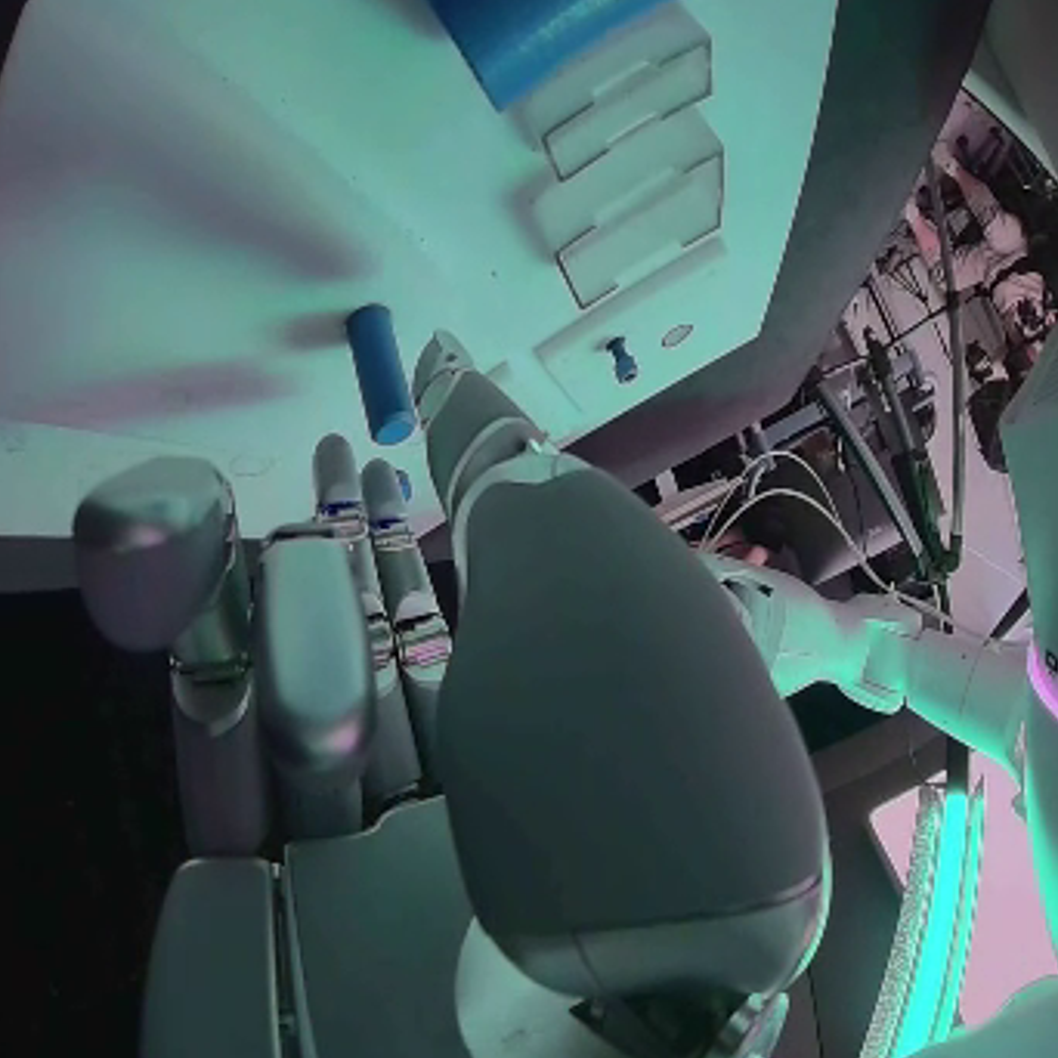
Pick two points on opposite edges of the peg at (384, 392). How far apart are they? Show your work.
Actual span ≈ 4.2 cm
Edges: (365, 308), (397, 443)
Apparent span = √((397 − 365)² + (443 − 308)²) = 139 px
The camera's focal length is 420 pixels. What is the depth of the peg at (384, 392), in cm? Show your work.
Distance from the camera = focal length × actual span ÷ apparent span = 420 × 4.2 ÷ 139 = 12.7 cm
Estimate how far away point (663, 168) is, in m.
0.109
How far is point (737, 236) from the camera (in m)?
0.174
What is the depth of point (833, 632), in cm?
37.2
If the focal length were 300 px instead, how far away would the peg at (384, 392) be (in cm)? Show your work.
Distance from the camera = focal length × actual span ÷ apparent span = 300 × 4.2 ÷ 139 = 9.1 cm
